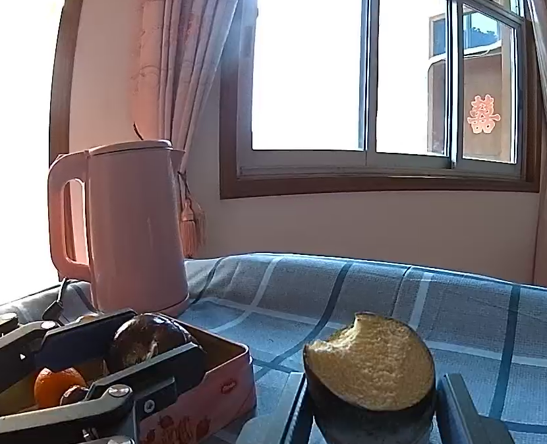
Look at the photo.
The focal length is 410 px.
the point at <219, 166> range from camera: 1.3 meters
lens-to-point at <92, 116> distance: 1.1 meters
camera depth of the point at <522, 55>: 1.9 meters
